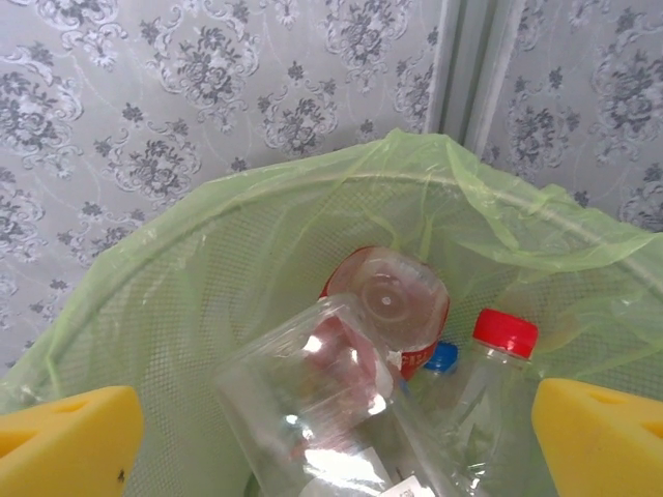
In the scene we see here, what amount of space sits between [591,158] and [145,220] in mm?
335

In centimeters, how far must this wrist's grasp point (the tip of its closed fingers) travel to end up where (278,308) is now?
16.6

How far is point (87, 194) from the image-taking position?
0.964 feet

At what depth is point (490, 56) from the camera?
0.31 metres

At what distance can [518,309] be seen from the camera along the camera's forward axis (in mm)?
219

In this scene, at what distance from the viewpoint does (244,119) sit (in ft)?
0.99

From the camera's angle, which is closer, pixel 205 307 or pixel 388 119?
pixel 205 307

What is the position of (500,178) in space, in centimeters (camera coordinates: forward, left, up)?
(19.5, -8.1, 3.4)

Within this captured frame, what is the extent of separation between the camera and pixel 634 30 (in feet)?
0.72

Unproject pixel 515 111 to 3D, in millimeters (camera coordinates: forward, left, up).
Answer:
(320, -145, 110)

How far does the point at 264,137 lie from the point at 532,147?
0.21m

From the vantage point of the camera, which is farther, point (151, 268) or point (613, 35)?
point (613, 35)

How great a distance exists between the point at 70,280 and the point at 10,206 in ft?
0.28

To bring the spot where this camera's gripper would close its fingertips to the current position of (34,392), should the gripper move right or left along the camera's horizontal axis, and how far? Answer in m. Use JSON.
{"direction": "left", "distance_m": 0.105}

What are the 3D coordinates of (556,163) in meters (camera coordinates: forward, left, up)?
(0.299, -0.167, 0.064)

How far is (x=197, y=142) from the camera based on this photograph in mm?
300

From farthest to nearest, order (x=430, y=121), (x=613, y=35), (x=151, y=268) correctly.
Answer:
(x=430, y=121)
(x=613, y=35)
(x=151, y=268)

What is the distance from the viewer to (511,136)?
334 mm

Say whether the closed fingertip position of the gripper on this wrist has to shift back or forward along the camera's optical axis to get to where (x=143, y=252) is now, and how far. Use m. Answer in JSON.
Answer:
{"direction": "forward", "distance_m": 0.084}

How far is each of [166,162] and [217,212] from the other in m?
0.14

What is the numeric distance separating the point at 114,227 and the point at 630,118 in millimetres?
367

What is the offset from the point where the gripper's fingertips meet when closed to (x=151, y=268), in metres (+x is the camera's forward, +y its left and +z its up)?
(0.087, 0.082, 0.027)

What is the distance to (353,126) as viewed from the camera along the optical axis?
348mm

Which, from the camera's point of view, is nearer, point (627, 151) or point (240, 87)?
point (627, 151)

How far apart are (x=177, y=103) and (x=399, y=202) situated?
0.17m

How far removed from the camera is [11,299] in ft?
1.09

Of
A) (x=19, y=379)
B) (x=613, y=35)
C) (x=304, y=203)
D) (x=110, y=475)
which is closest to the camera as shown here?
(x=110, y=475)
